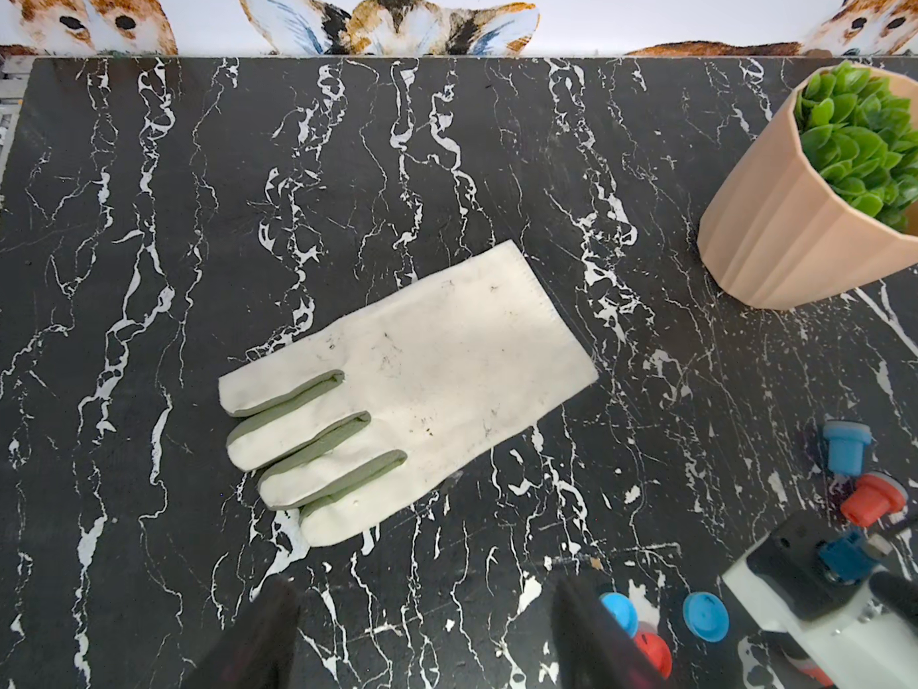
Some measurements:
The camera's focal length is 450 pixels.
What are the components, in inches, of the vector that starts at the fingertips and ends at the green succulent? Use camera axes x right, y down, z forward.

[10.6, -6.8, 7.2]

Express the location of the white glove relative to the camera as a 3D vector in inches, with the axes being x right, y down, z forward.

[0.1, 0.6, 12.9]

